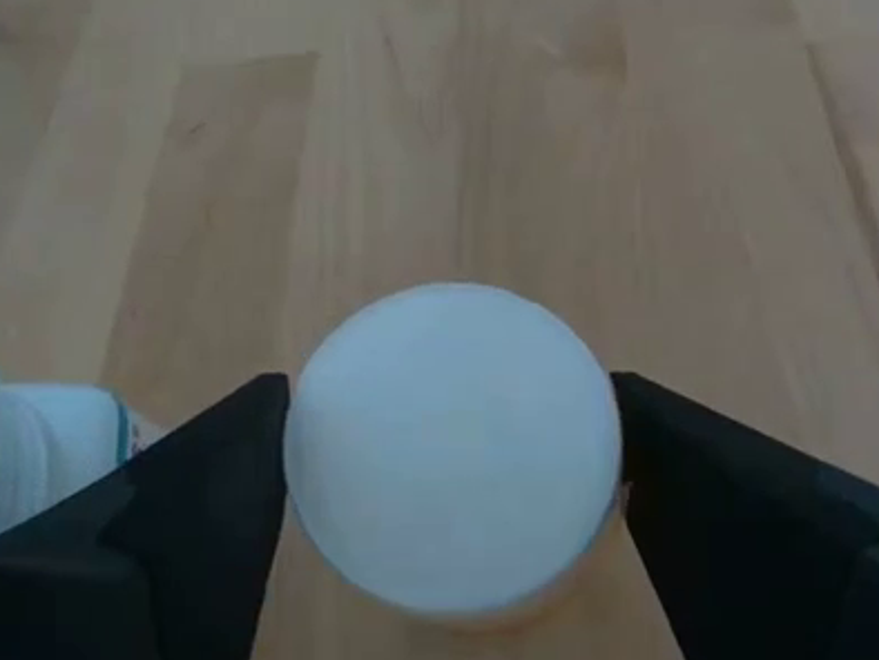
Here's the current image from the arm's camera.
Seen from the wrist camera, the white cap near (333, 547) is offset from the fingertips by sixteen millimetres to the left.
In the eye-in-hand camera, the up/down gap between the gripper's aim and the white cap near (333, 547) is six millimetres down.
